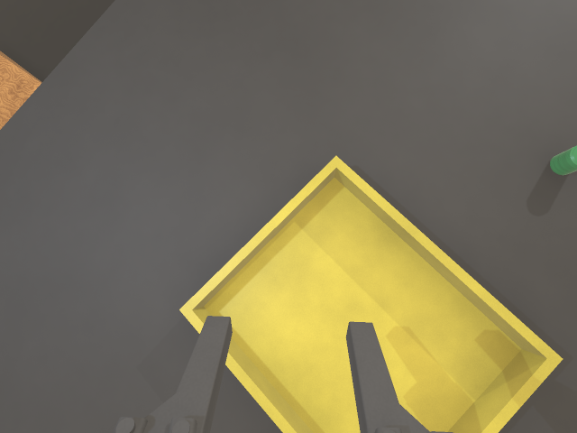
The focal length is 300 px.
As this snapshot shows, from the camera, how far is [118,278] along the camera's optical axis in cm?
26.2

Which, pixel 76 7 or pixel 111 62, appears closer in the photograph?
pixel 111 62

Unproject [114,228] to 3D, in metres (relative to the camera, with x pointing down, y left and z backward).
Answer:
(0.011, 0.157, -0.270)

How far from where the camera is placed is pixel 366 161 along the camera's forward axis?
262 mm

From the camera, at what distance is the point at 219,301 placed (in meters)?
0.248

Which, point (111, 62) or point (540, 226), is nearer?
point (540, 226)

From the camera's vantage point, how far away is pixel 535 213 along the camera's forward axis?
24.3cm

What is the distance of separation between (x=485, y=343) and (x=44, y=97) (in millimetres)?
456

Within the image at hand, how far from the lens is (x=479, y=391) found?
0.221 metres

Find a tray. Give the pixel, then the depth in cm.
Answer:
(379,281), 24.0 cm

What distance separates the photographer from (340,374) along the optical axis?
0.756ft

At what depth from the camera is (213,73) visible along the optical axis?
0.291 metres

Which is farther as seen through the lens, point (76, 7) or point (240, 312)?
point (76, 7)

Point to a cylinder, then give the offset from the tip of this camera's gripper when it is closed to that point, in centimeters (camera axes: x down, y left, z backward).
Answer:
[564,161], offset (-8.6, -21.5, -11.6)

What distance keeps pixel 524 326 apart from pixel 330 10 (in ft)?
1.029

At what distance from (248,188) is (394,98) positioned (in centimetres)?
15.5

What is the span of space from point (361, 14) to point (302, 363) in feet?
1.049

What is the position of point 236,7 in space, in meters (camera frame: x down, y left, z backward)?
(-0.211, 0.052, -0.302)

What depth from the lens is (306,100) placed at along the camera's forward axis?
277mm
